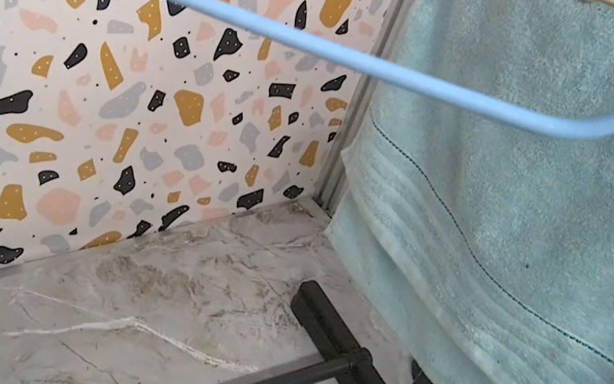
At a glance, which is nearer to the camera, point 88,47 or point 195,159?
point 88,47

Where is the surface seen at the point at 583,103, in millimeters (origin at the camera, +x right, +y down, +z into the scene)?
(161, -52, 350)

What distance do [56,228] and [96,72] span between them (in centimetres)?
21.0

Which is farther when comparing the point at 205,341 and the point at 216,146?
the point at 216,146

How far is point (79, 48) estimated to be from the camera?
1.719 feet

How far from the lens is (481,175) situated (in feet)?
1.301

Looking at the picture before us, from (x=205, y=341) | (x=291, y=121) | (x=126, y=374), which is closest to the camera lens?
(x=126, y=374)

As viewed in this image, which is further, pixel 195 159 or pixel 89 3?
pixel 195 159

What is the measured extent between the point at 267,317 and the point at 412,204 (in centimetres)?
32.1

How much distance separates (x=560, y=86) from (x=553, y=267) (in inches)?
4.22

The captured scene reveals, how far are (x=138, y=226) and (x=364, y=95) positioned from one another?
41.7 cm

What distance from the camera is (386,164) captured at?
463 mm

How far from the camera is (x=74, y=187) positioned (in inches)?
24.59

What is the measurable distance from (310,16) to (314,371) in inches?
17.00

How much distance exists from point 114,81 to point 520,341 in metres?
0.460

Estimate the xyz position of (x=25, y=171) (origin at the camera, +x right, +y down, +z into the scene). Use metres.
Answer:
(-0.329, -0.022, 0.565)

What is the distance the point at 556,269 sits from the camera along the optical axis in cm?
37.3

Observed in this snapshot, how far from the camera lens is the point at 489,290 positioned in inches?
15.89

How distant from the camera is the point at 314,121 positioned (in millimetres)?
877

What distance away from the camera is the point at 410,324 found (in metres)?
0.481

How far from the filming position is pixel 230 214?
84.9 centimetres

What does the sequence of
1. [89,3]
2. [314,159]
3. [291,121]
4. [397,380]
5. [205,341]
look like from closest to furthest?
[89,3] → [205,341] → [397,380] → [291,121] → [314,159]

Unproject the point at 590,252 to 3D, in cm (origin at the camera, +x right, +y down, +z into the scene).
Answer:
(16.6, 3.3, 36.1)
